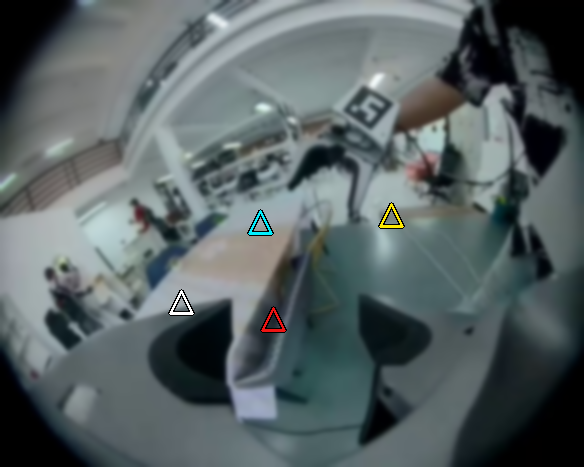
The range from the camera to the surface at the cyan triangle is 81.1 centimetres.
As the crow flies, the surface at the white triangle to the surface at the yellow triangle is 252.5 centimetres.
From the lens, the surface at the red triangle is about 41.4 centimetres away.
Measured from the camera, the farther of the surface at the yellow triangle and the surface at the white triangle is the surface at the yellow triangle.
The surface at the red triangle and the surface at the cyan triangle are 54.7 centimetres apart.
